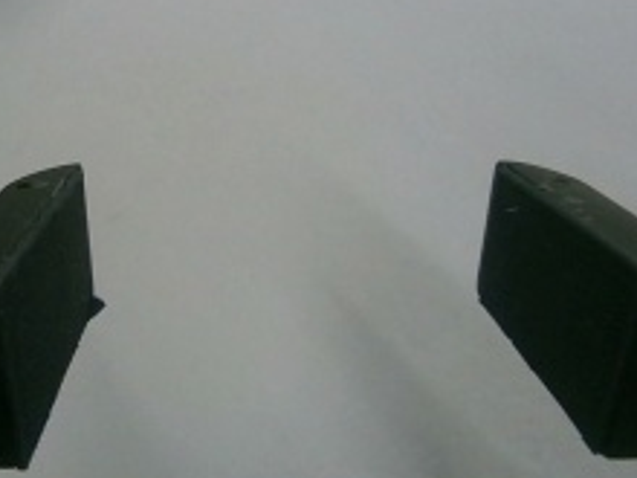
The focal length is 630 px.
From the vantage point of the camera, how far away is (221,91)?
224mm

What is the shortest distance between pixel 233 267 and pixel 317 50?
8.9cm

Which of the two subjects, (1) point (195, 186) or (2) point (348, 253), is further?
(1) point (195, 186)

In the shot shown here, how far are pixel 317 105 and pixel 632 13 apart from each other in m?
0.10

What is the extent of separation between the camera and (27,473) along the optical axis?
16.2cm

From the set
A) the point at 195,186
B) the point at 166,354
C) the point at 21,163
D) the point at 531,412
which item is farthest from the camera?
the point at 21,163

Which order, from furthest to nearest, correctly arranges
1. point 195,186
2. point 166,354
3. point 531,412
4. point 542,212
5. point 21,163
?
point 21,163
point 195,186
point 166,354
point 531,412
point 542,212

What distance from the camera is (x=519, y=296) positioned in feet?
0.34

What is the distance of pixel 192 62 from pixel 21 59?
0.295ft

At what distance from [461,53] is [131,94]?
0.12 meters

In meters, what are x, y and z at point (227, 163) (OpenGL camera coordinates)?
(-0.030, 0.025, -0.204)

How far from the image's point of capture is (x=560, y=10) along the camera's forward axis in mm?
206

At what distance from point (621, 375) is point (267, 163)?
0.14m

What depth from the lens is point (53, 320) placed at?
86 mm

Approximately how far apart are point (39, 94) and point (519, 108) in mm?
186

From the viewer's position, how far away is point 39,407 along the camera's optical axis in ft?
0.26

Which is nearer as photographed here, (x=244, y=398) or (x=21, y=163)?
(x=244, y=398)

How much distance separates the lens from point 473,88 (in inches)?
7.79

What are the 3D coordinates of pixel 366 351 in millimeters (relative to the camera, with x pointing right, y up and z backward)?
(11, -28, -161)

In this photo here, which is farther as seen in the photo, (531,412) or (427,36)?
(427,36)

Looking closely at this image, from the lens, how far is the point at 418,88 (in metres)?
0.20

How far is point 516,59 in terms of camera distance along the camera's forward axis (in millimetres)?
200

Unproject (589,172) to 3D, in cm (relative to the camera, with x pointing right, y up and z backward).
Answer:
(7.0, 1.8, -17.4)
